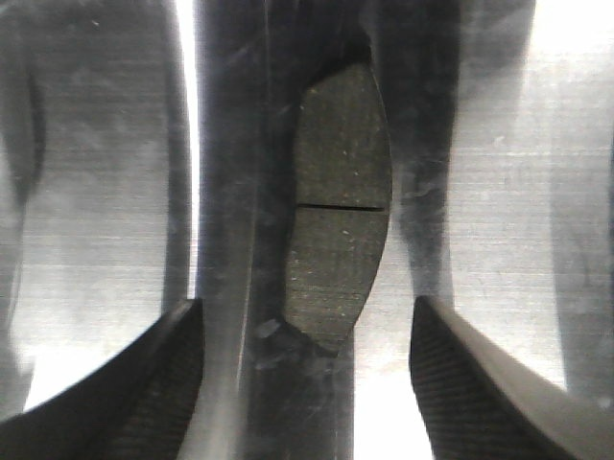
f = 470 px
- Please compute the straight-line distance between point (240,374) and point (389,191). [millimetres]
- 98 mm
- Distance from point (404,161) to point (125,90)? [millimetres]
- 106 mm
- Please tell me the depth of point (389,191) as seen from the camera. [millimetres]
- 165 mm
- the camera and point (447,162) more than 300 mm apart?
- no
